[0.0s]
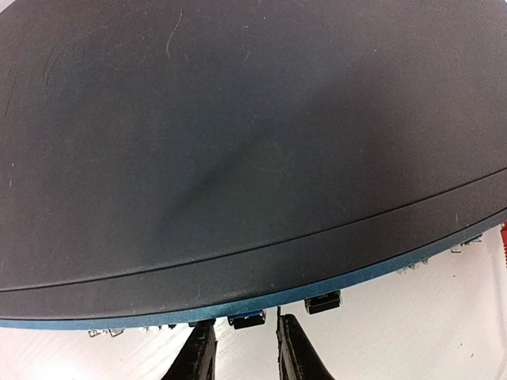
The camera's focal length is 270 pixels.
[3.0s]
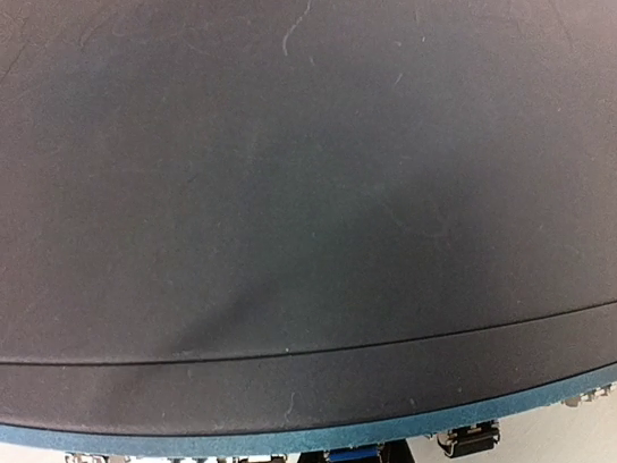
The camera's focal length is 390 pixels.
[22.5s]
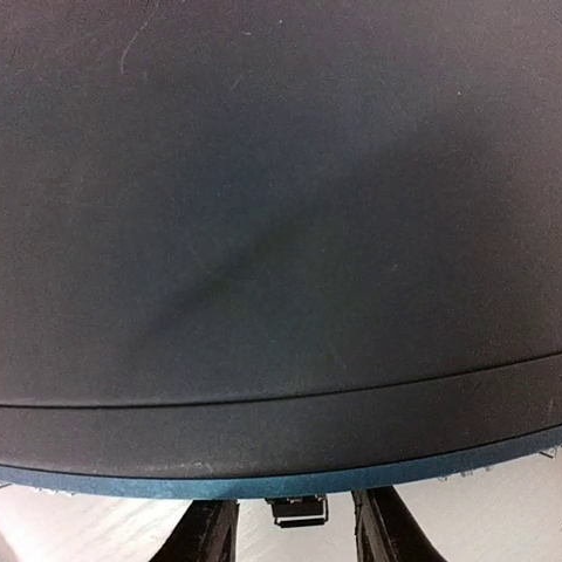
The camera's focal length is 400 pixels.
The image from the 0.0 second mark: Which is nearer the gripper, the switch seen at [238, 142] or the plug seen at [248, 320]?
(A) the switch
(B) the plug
B
